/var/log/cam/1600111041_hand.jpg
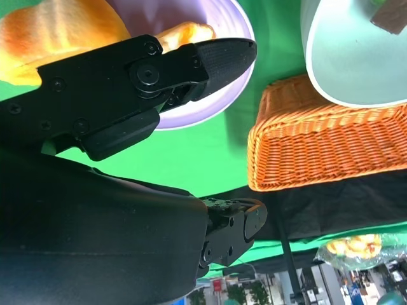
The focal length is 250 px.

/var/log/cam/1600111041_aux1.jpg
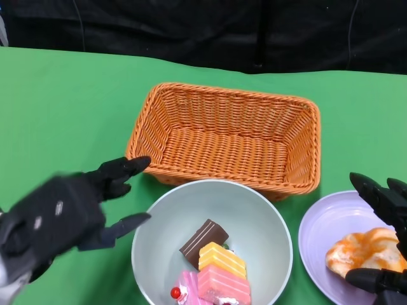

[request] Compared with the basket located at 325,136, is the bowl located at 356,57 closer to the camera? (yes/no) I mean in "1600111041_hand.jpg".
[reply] Yes.
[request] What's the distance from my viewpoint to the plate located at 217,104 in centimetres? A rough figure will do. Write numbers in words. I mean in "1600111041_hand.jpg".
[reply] Thirty centimetres.
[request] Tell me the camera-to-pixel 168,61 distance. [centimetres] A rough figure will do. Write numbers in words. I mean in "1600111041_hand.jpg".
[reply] Eight centimetres.
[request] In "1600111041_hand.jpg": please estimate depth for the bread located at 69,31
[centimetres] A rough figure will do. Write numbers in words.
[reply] Sixteen centimetres.
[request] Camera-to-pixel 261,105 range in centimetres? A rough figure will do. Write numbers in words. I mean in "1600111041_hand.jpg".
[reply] Thirty centimetres.
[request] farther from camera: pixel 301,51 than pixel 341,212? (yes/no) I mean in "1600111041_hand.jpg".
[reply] No.
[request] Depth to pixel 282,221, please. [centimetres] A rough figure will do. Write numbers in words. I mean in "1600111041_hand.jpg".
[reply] Eighty-three centimetres.
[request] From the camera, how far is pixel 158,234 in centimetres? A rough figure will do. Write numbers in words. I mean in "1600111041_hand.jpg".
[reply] Seven centimetres.
